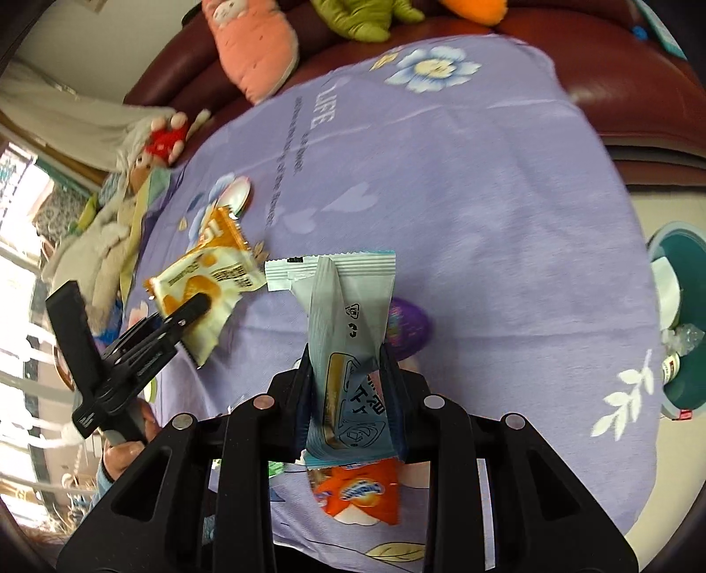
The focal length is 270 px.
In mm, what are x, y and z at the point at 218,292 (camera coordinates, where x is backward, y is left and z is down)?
(-240, 125, 8)

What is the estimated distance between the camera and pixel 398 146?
10.45 inches

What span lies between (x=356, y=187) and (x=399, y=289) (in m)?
0.124

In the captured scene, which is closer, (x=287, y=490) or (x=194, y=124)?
(x=287, y=490)

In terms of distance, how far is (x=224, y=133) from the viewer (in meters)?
0.489

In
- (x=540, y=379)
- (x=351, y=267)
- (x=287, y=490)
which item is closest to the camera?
(x=351, y=267)

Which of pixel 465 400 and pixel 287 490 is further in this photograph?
pixel 287 490

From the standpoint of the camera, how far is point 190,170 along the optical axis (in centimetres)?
53.8

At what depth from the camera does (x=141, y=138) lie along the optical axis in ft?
2.343

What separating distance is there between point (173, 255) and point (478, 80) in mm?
580

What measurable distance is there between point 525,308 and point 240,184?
0.377 metres

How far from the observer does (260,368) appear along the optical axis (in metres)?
0.258

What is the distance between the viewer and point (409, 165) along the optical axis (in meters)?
0.251

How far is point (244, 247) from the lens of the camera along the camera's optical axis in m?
0.232

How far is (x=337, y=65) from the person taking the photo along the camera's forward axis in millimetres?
516

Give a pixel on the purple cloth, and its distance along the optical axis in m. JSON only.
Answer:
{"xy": [486, 199], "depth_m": 0.203}

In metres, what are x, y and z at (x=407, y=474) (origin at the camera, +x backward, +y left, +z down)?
(-0.166, -0.044, 0.145)

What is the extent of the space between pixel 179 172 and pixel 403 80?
59.7 cm
